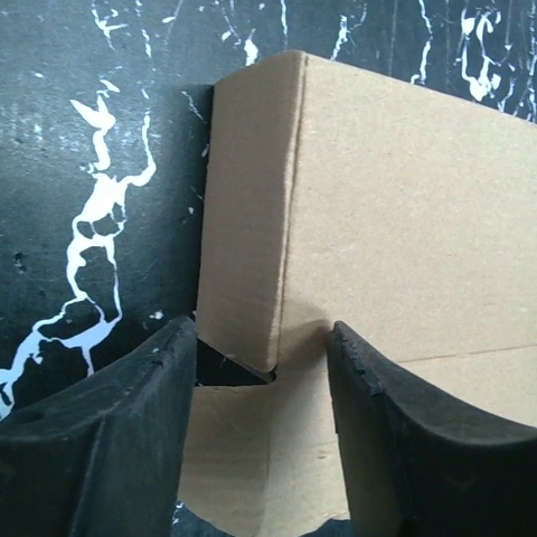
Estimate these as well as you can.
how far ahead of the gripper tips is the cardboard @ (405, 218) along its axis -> Something like 3 centimetres.
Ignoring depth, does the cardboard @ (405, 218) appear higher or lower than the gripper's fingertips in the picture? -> In the picture, the cardboard @ (405, 218) appears higher than the gripper's fingertips.
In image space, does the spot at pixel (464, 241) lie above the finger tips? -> Yes.
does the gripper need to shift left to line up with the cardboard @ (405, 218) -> No.
